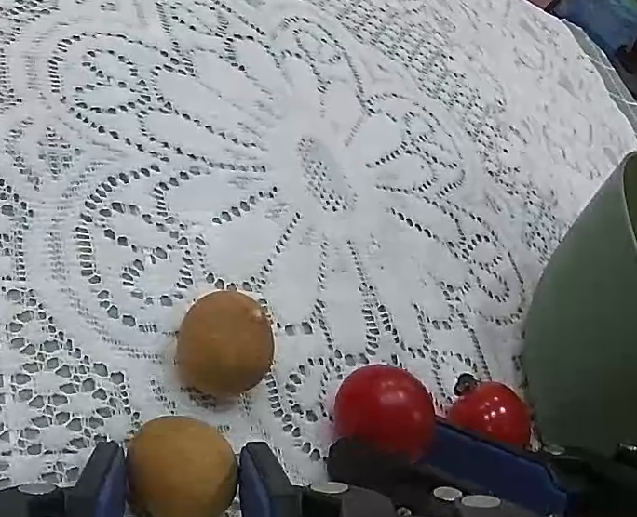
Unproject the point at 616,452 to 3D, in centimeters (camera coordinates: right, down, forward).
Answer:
(9.4, 5.7, 19.5)

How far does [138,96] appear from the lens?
0.244 meters

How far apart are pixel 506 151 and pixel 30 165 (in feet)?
0.940

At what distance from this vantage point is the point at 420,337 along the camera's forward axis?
0.854 feet

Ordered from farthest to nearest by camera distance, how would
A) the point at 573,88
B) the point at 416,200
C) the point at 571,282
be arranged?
the point at 573,88 > the point at 416,200 > the point at 571,282

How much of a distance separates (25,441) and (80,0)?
0.606ft

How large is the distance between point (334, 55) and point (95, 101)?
0.151 meters

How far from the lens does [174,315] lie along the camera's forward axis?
0.200 meters

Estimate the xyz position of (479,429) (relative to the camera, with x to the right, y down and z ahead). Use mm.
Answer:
(51, 52, 208)

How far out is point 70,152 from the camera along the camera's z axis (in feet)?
0.685

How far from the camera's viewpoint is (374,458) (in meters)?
0.182

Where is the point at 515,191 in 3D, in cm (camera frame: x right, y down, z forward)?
(11.1, -3.8, 37.8)

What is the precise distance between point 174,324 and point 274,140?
0.099 meters

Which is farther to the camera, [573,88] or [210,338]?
[573,88]

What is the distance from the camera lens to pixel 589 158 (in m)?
0.489

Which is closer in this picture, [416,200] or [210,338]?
[210,338]

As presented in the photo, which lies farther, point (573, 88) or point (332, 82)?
point (573, 88)

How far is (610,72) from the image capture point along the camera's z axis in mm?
697

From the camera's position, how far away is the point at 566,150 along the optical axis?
18.42 inches

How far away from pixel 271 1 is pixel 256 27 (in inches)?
1.48

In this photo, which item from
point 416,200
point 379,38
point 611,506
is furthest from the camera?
point 379,38

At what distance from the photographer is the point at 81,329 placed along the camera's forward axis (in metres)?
0.179

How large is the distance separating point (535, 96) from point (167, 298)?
1.246 feet
